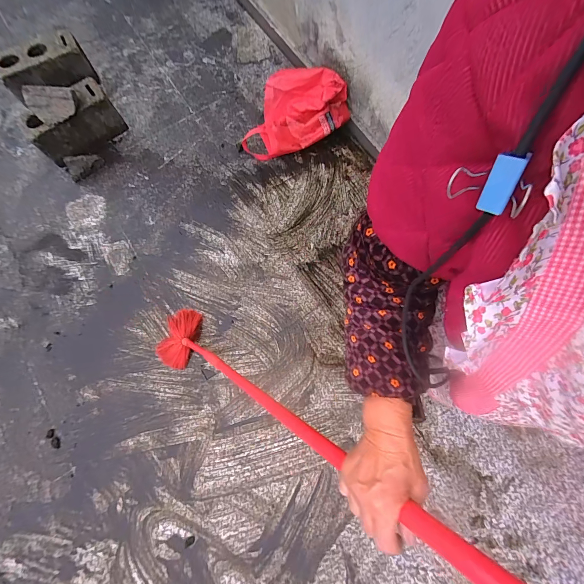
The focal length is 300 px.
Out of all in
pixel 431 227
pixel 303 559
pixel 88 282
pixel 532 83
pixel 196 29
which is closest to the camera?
pixel 532 83

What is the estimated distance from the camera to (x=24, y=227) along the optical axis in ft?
4.561

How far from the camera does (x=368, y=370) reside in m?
0.345

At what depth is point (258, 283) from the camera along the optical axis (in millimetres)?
1341

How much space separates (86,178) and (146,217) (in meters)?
0.372

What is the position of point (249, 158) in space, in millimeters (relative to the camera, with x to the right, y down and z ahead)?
(-214, -677, 1507)

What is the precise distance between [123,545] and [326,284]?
4.169 ft

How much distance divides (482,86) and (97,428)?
4.981 ft

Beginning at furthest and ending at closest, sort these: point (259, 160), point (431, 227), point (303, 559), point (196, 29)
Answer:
point (196, 29) → point (259, 160) → point (303, 559) → point (431, 227)

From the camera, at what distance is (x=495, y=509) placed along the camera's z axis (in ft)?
3.600

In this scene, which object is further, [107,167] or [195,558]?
[107,167]

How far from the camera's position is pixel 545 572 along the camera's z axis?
103.9 centimetres

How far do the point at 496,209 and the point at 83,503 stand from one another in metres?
1.595

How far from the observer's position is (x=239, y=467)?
1161 mm

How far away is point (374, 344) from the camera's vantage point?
346 millimetres

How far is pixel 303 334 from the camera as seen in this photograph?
1281 millimetres

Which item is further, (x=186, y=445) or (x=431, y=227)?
(x=186, y=445)

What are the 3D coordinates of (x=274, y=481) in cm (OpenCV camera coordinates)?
(-6.6, 73.0, 114.8)

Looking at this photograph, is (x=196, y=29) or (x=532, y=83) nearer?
(x=532, y=83)

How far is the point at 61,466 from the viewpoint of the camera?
1.174m

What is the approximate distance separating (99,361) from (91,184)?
0.844 meters

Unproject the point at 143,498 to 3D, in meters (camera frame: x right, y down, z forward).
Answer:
(-0.566, 0.789, 1.140)

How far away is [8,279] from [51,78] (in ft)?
3.233
